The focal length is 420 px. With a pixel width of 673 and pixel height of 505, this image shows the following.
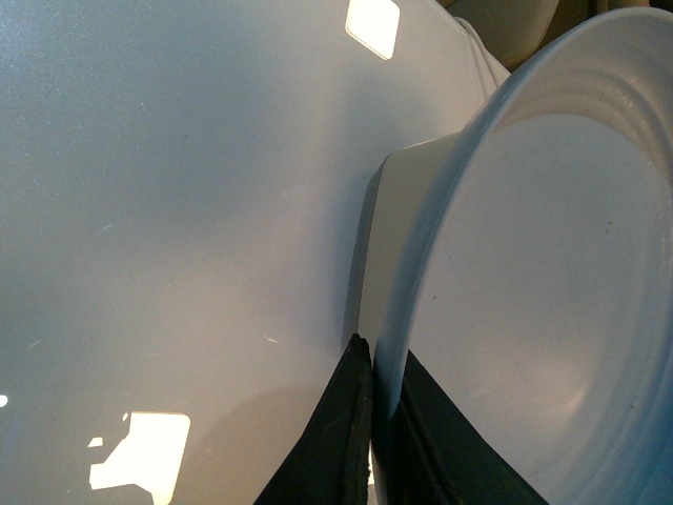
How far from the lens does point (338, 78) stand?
448 mm

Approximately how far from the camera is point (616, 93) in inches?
5.43

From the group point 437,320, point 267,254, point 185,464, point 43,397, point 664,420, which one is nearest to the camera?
point 437,320

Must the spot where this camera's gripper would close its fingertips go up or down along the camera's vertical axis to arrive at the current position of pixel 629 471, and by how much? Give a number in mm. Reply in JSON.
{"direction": "down", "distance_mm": 70}

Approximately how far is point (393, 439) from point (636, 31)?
0.12m

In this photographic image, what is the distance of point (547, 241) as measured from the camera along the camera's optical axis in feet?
0.47

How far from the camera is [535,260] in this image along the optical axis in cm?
13.9

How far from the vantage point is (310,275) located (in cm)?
40.8

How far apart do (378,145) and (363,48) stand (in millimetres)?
111

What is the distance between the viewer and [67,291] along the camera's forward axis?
0.29m

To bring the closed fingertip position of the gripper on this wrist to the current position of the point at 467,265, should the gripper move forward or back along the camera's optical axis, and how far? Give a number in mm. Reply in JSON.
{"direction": "forward", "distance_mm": 21}

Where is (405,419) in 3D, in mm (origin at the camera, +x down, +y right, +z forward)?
(28, 12, 74)

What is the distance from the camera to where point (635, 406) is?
7.23 inches

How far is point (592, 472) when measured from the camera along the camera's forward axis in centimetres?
17.3

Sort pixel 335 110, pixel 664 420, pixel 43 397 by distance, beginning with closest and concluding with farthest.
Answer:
pixel 664 420 < pixel 43 397 < pixel 335 110

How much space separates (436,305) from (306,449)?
0.06 m

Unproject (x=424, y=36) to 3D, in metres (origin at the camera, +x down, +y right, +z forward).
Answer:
(-0.287, 0.115, 0.540)

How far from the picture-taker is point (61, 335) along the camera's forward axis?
283 millimetres

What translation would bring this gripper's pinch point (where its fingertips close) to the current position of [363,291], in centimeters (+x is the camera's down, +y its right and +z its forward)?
(1.4, 1.9, 33.1)

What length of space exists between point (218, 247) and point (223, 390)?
0.393 ft

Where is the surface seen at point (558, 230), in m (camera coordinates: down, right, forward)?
(-0.009, 0.077, 0.144)

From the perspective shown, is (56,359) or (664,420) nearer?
(664,420)

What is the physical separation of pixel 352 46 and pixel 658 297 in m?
0.40

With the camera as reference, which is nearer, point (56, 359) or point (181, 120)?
point (56, 359)

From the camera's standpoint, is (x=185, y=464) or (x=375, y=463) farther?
(x=185, y=464)

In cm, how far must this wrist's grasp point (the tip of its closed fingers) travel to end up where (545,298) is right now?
7.7

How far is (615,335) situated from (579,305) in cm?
3.5
